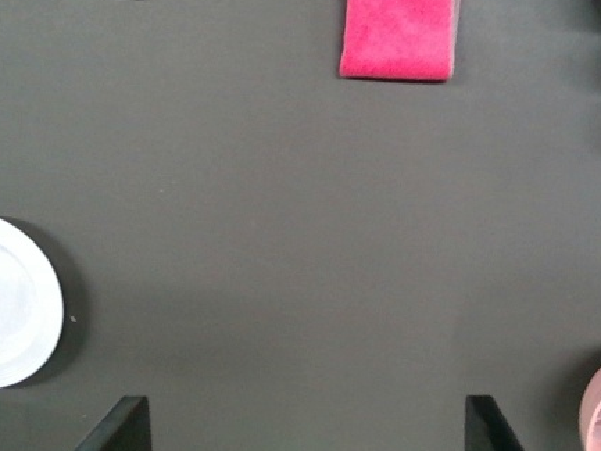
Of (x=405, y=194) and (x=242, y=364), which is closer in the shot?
(x=405, y=194)

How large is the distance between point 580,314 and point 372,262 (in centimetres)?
25.6

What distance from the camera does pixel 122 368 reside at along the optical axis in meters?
0.69

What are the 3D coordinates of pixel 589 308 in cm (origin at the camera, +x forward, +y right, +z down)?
(61.5, 34.3, 9.9)

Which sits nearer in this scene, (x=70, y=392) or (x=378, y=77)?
(x=378, y=77)

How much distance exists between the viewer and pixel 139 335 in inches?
26.66

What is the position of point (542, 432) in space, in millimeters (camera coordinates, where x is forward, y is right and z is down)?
(648, 301, 258)

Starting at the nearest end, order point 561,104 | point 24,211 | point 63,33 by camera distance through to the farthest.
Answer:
point 561,104 → point 63,33 → point 24,211

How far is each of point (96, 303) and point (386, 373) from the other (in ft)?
1.21

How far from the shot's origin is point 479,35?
0.57 meters

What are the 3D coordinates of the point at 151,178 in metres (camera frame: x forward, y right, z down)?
(0.639, -0.173, -0.055)

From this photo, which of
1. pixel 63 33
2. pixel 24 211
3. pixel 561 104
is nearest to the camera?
pixel 561 104

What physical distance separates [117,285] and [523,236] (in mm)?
489

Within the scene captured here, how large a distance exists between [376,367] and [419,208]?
0.661ft

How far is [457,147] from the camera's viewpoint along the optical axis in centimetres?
59.7

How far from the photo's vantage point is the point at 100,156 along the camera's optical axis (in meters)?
0.64

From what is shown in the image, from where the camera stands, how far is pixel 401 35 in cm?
56.3

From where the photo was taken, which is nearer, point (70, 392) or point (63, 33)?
point (63, 33)

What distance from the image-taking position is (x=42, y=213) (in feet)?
2.17

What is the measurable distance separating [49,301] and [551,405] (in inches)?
24.36

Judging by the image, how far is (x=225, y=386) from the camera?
67.7 centimetres

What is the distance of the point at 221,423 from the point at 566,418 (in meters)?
0.43

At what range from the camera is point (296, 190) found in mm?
624
